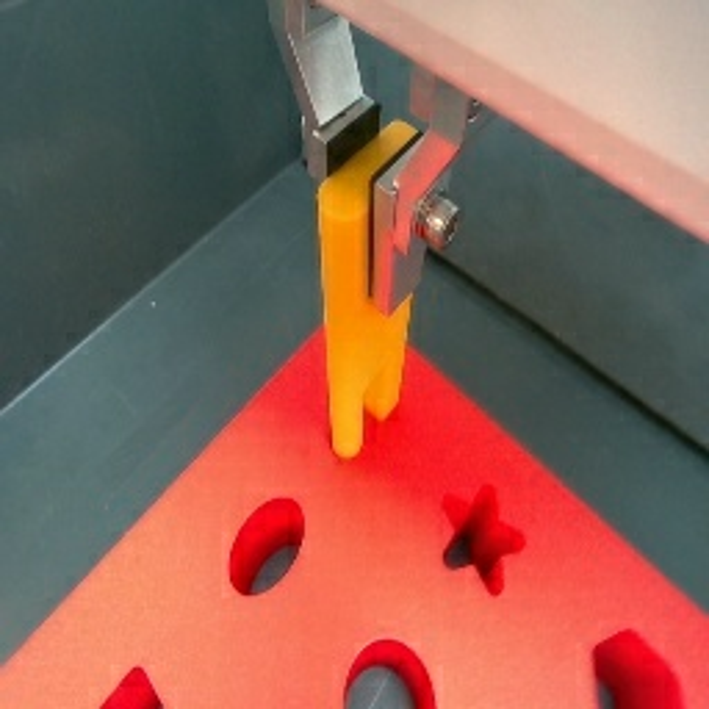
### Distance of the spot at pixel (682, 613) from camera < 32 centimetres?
Yes.

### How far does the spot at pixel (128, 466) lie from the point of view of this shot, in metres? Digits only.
0.254

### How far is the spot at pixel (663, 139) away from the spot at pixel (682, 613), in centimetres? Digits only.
18.3

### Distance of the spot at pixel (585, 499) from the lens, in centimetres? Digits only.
25.3

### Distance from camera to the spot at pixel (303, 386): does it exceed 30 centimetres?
No.

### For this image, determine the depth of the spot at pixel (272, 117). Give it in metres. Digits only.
0.366

